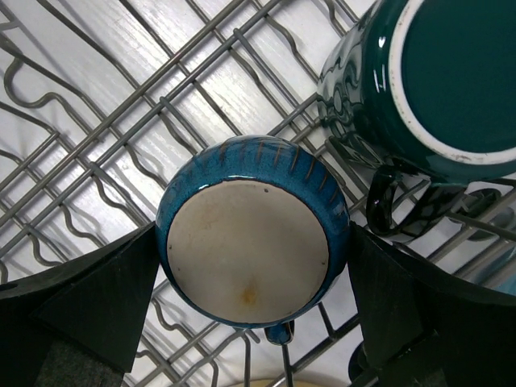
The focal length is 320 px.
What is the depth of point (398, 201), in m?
0.192
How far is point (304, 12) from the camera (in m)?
0.187
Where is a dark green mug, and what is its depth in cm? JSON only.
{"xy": [416, 98], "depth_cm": 10.2}
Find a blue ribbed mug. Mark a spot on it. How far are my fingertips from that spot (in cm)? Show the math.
Where the fingertips would meet: at (252, 231), depth ≈ 14.9 cm
Blue ribbed mug: at (253, 215), depth ≈ 11.3 cm
Ahead = object depth − fingertip depth = 11.3 − 14.9 = -3.6 cm
Right of the fingertips ≈ 0.1 cm
Down from the fingertips ≈ -1.0 cm
Straight-line distance = √(ahead² + right² + down²) = √((-3.6)² + 0.1² + (-1.0)²) = 3.7 cm
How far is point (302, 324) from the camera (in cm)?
21.4
